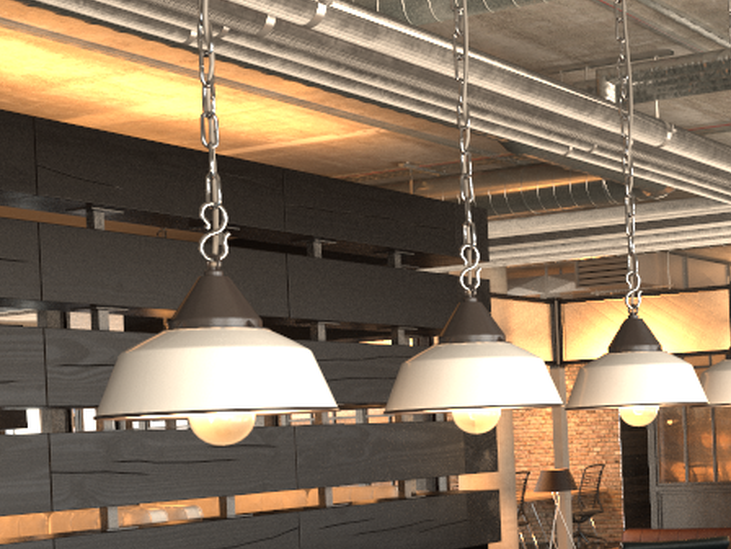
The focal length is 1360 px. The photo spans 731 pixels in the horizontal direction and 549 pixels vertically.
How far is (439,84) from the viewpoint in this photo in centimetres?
497

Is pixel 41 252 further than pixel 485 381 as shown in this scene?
Yes

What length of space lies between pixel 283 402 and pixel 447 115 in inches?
133

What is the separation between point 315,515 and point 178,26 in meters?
2.74

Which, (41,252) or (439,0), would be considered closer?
(439,0)

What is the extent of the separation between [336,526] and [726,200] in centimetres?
267

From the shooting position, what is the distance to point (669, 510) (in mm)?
13111

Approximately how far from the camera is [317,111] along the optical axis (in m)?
7.15

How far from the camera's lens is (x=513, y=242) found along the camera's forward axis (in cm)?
885

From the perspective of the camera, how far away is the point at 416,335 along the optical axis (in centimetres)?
787

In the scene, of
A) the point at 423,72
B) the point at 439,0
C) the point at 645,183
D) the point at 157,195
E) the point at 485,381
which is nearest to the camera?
the point at 485,381

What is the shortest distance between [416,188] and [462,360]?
18.4 feet

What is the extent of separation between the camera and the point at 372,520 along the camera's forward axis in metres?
6.84

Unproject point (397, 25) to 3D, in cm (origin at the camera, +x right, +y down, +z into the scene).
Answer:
(11, -76, 450)

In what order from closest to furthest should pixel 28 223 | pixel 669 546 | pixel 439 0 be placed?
pixel 439 0 → pixel 28 223 → pixel 669 546

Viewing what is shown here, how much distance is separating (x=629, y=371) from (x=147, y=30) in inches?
75.8

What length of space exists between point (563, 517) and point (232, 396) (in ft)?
35.3

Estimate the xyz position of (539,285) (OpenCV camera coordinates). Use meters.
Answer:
(1.63, 0.08, 13.54)

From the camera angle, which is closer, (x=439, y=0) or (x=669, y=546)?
(x=439, y=0)

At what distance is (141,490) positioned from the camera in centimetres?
588

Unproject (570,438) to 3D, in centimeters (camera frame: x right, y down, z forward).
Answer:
(260, 214, 1827)

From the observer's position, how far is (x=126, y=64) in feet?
21.0

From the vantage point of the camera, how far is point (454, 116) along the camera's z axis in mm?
5515
